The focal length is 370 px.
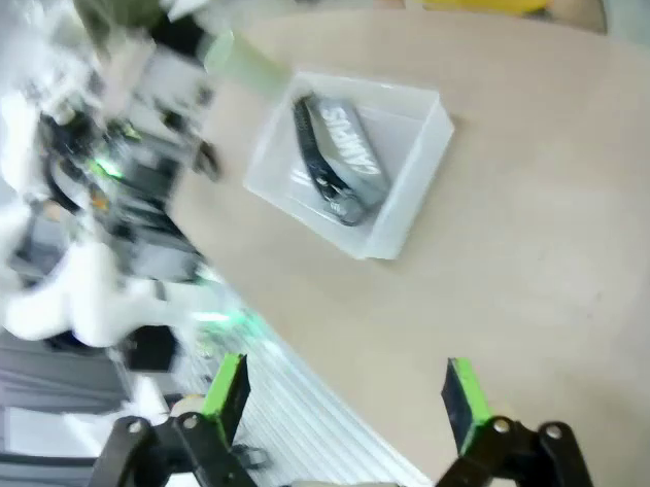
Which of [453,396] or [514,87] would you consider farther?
[514,87]

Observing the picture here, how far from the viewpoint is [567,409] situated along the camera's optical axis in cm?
29.1

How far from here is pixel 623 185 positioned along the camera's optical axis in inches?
11.49

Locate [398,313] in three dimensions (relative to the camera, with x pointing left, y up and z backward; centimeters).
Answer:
(-9.1, -8.7, -45.3)

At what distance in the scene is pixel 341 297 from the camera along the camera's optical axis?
519 millimetres

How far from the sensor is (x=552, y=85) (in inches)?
14.11

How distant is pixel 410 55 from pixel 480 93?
0.476 feet

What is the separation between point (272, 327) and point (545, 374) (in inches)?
16.74

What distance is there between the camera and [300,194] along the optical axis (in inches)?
24.19

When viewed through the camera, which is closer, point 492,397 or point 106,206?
point 492,397

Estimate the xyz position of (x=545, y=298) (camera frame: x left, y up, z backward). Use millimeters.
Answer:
(-226, -55, -334)

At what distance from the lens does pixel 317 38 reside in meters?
0.673

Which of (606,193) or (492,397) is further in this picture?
(492,397)

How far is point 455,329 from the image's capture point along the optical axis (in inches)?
15.64

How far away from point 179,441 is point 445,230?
39.5 cm

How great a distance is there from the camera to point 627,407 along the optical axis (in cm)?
24.7

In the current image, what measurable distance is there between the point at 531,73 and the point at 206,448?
0.489m

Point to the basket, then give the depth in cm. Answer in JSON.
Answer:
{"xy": [406, 215], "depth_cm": 43.7}
